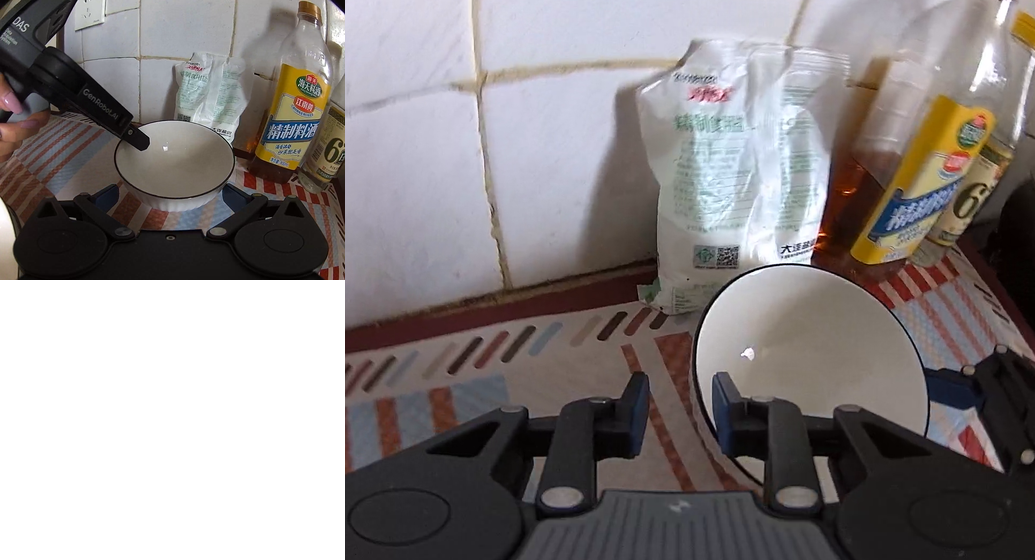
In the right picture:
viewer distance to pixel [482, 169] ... 6.3 inches
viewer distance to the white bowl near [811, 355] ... 7.6 inches
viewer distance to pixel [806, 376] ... 7.4 inches
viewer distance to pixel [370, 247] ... 6.1 inches
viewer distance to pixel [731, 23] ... 6.1 inches
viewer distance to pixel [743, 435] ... 3.8 inches
